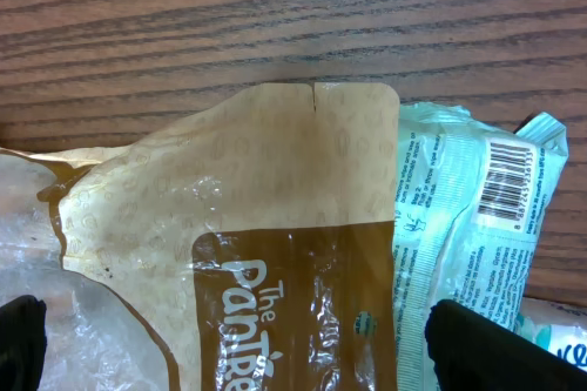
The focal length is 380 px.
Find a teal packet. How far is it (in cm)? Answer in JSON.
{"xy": [456, 216], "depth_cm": 12.3}
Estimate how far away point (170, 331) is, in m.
0.123
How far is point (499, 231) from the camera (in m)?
0.121
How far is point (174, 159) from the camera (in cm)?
11.4
